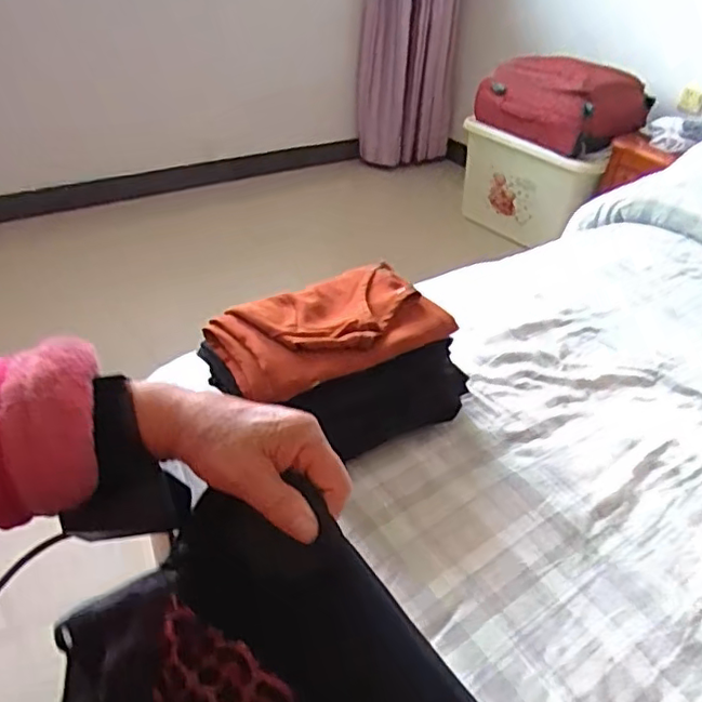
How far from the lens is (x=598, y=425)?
2.812 ft

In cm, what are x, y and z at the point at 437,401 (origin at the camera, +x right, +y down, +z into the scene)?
(10.4, 6.1, 76.5)

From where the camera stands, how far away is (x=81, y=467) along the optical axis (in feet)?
1.170

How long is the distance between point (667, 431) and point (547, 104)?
6.345 ft

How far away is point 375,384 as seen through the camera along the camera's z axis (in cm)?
72.7

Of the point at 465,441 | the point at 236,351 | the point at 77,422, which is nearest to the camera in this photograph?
the point at 77,422

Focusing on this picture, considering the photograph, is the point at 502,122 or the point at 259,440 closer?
the point at 259,440

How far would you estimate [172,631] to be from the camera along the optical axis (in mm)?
364

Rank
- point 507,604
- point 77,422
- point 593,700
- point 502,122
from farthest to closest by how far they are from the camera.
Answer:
point 502,122, point 507,604, point 593,700, point 77,422

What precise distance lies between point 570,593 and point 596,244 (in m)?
0.991

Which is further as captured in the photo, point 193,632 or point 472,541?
point 472,541

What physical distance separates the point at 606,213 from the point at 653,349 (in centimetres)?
61.3

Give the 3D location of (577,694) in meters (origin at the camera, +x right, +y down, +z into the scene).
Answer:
(0.199, 0.302, 0.546)

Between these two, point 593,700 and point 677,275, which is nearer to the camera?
point 593,700

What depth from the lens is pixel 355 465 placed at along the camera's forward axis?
2.511ft

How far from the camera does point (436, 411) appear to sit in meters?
0.770

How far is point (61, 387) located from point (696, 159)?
2098mm

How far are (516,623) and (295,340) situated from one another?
365 mm

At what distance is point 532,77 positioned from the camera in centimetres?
246.4

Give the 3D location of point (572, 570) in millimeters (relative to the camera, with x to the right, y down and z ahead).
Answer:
(230, 228, 652)

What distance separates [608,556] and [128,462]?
20.52 inches

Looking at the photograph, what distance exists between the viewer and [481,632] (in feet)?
1.942

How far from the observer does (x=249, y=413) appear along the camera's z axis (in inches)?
14.54
